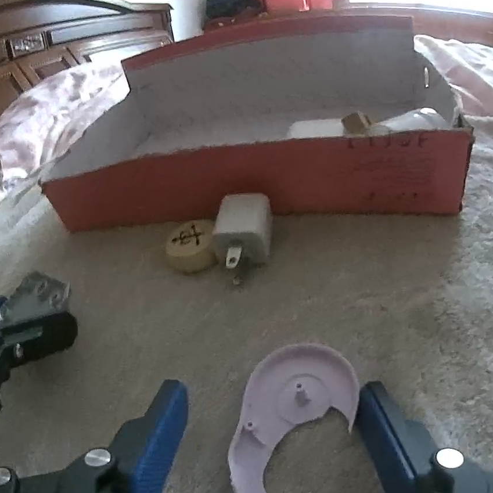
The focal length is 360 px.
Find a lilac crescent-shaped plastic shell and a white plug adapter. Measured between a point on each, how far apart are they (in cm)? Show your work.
Lilac crescent-shaped plastic shell: pixel (299, 382), depth ≈ 12.8 cm
White plug adapter: pixel (241, 236), depth ≈ 16.3 cm
Difference across the image ≈ 6.4 cm
Depth difference = 16.3 - 12.8 = 3.5 cm
Distance = √(difference across the image² + depth difference²) = √(6.4² + 3.5²) = 7.3 cm
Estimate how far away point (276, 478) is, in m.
0.110
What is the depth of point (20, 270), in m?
0.228
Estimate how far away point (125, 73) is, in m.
0.284
